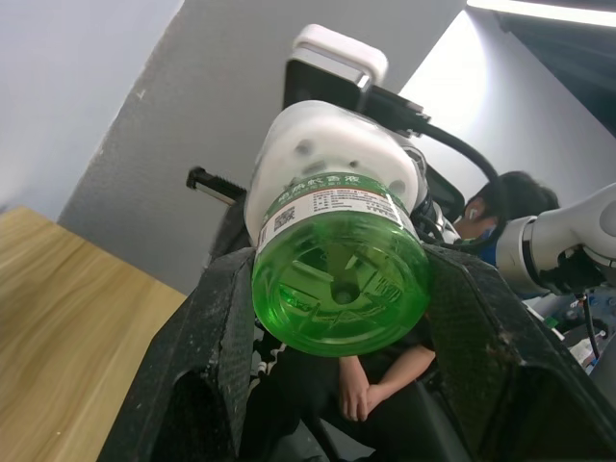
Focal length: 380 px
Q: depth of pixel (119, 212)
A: About 27.5 in from the camera.
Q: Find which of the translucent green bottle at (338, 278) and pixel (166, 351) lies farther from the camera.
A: Looks like the translucent green bottle at (338, 278).
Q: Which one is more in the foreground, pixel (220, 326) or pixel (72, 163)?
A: Pixel (220, 326), by the look of it.
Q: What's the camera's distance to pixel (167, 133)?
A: Somewhere near 26.0 in.
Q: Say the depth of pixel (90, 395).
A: Close to 12.7 in.
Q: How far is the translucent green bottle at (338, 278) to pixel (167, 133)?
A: Approximately 25.3 in.
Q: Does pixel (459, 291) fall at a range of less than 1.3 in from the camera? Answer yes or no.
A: No
